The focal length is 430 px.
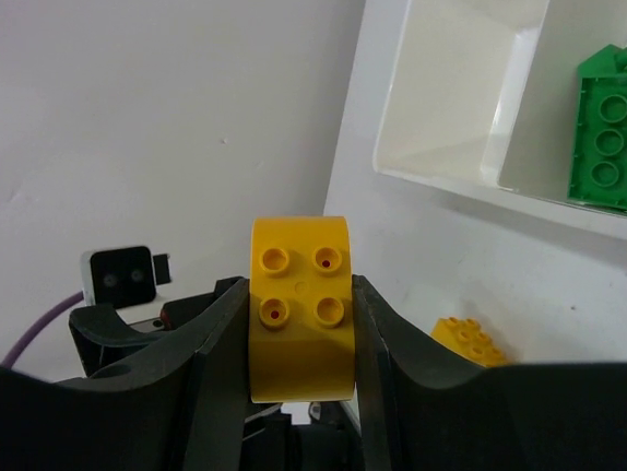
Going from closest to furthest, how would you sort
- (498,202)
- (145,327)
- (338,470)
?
(498,202) → (145,327) → (338,470)

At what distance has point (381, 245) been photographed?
488 millimetres

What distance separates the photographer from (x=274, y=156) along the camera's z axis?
716 mm

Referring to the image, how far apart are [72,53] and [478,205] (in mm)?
579

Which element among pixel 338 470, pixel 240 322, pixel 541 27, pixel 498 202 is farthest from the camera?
pixel 338 470

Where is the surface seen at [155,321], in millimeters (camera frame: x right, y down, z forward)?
(-102, 56, 280)

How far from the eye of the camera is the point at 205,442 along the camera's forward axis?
0.258 ft

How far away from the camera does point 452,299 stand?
0.357 meters

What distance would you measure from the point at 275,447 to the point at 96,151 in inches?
18.91

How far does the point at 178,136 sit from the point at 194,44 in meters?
0.138

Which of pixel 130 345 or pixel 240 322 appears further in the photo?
pixel 130 345

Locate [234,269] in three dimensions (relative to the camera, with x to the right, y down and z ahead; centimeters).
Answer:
(-13.5, 5.8, 73.9)

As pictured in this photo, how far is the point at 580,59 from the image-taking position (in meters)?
0.226

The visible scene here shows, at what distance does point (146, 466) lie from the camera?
60 millimetres

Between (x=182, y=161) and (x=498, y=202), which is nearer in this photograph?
(x=498, y=202)

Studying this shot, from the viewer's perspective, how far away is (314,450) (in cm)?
45.9

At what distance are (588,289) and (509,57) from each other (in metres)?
0.185

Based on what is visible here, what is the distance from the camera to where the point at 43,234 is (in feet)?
2.079

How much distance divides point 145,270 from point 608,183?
11.37 inches

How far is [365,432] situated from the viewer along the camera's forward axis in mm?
100

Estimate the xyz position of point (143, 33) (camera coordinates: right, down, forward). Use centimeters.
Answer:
(-24.5, -29.1, 61.7)

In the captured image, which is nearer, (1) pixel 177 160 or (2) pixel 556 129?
(2) pixel 556 129

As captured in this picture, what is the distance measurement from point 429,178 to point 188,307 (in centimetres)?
17.8
